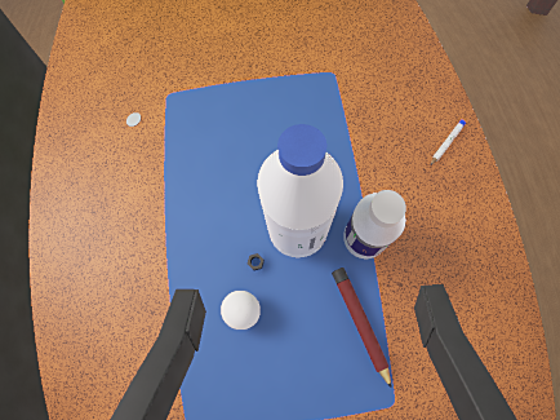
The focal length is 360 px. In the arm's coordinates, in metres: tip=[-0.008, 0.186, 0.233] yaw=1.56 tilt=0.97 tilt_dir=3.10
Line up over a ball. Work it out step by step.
Ball: pixel (240, 310)
Where the gripper would land if lowered straight down: (300, 316)
Gap right in the image ≈ -0.058 m
Gap up in the image ≈ 0.004 m
Image right, in the arm's axes = (cos(yaw), sin(yaw)) = (cos(1.56), sin(1.56)) = (0.011, 1.000)
Image up, in the arm's axes = (-sin(yaw), cos(yaw)) = (-1.000, 0.011)
Move = gap right · image right + gap up · image up = -0.058 · (0.011, 1.000) + 0.004 · (-1.000, 0.011) = (-0.005, -0.058) m
New position = tip + move = (-0.008, 0.186) + (-0.005, -0.058) = (-0.013, 0.128) m
Distance to move = √((-0.005)² + (-0.058)²) = 0.058 m
Lined up to begin with (within 0.02 m)? 0.058 ≥ 0.02, so no
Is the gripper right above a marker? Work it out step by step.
Marker: pixel (361, 323)
Where the gripper would land if lowered straight down: (300, 316)
Gap right in the image ≈ 0.063 m
Gap up in the image ≈ -0.009 m
Image right, in the arm's axes = (cos(yaw), sin(yaw)) = (cos(1.56), sin(1.56)) = (0.011, 1.000)
Image up, in the arm's axes = (-sin(yaw), cos(yaw)) = (-1.000, 0.011)
Move = gap right · image right + gap up · image up = 0.063 · (0.011, 1.000) + (-0.009) · (-1.000, 0.011) = (0.010, 0.063) m
New position = tip + move = (-0.008, 0.186) + (0.010, 0.063) = (0.002, 0.249) m
Distance to move = √(0.010² + 0.063²) = 0.064 m
Lined up (within 0.02 m)? 0.064 ≥ 0.02, so no
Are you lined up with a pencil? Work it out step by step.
Pencil: pixel (448, 141)
Where the gripper would land if lowered straight down: (300, 316)
Gap right in the image ≈ 0.191 m
Gap up in the image ≈ 0.208 m
Image right, in the arm's axes = (cos(yaw), sin(yaw)) = (cos(1.56), sin(1.56)) = (0.011, 1.000)
Image up, in the arm's axes = (-sin(yaw), cos(yaw)) = (-1.000, 0.011)
Move = gap right · image right + gap up · image up = 0.191 · (0.011, 1.000) + 0.208 · (-1.000, 0.011) = (-0.206, 0.193) m
New position = tip + move = (-0.008, 0.186) + (-0.206, 0.193) = (-0.214, 0.379) m
Distance to move = √((-0.206)² + 0.193²) = 0.282 m
Lined up (within 0.02 m)? 0.282 ≥ 0.02, so no
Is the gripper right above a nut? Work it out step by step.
Nut: pixel (256, 256)
Where the gripper would land if lowered straight down: (300, 316)
Gap right in the image ≈ -0.047 m
Gap up in the image ≈ 0.063 m
Image right, in the arm's axes = (cos(yaw), sin(yaw)) = (cos(1.56), sin(1.56)) = (0.011, 1.000)
Image up, in the arm's axes = (-sin(yaw), cos(yaw)) = (-1.000, 0.011)
Move = gap right · image right + gap up · image up = -0.047 · (0.011, 1.000) + 0.063 · (-1.000, 0.011) = (-0.064, -0.046) m
New position = tip + move = (-0.008, 0.186) + (-0.064, -0.046) = (-0.072, 0.140) m
Distance to move = √((-0.064)² + (-0.046)²) = 0.079 m
Lined up (within 0.02 m)? 0.079 ≥ 0.02, so no
